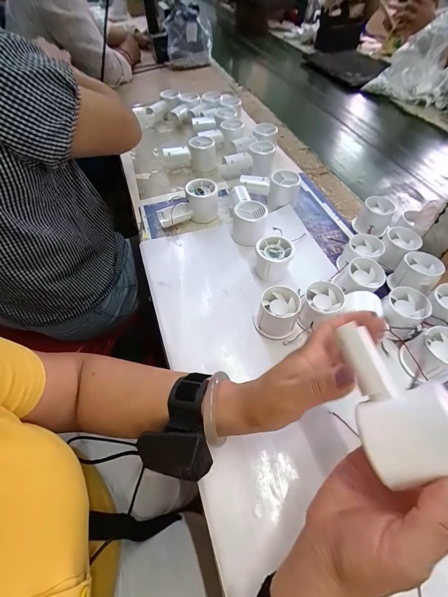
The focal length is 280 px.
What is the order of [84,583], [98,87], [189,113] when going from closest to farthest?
1. [84,583]
2. [98,87]
3. [189,113]

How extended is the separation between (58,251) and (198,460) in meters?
0.45

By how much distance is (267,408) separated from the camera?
0.721 ft

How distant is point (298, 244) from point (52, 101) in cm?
42.3

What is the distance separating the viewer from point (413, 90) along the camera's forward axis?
2.775 feet

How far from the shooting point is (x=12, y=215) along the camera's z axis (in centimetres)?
41.3

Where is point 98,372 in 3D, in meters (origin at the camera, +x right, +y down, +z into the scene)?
(-0.139, 0.081, 0.306)

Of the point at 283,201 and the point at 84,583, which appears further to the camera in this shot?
the point at 283,201

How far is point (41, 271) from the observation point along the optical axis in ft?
1.59

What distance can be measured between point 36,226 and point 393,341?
562 mm

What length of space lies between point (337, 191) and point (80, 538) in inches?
25.22

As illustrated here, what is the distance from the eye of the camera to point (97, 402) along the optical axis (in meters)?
0.29

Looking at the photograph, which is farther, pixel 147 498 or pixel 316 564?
pixel 147 498

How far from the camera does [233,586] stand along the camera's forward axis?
243 millimetres

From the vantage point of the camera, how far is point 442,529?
15.2 centimetres

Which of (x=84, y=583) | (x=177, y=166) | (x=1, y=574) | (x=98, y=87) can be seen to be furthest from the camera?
(x=177, y=166)

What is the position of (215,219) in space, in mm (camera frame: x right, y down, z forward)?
(-16, -150, 524)

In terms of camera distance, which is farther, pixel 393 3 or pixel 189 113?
pixel 393 3

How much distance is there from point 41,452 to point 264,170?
60.1 cm

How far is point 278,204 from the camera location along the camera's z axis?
525mm

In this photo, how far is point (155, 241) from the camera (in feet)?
1.61

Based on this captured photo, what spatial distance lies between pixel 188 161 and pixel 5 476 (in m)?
0.61

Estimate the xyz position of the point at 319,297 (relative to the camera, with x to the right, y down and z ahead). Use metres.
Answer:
(0.129, -0.001, 0.373)
